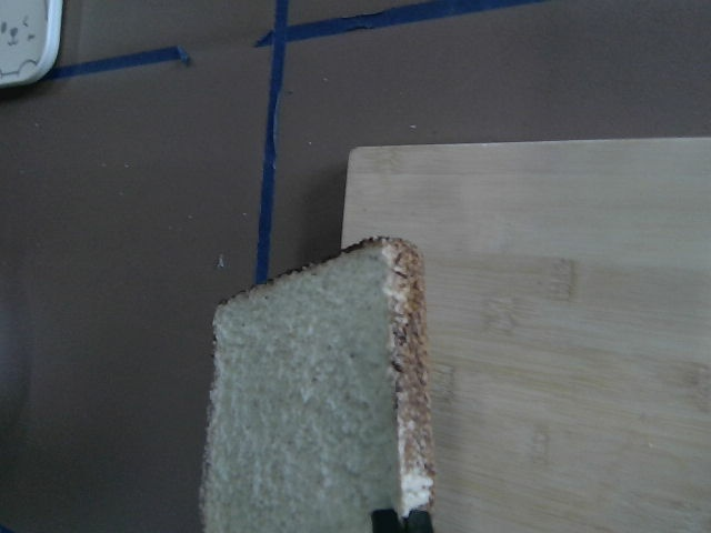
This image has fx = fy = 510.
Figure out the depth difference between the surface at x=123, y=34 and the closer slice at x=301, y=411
about 23.6 cm
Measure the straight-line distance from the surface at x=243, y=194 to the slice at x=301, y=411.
about 21.1 cm
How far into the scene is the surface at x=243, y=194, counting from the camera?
about 34.5 cm
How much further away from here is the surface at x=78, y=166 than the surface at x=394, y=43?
about 11.6 cm
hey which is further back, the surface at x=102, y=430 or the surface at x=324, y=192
the surface at x=102, y=430
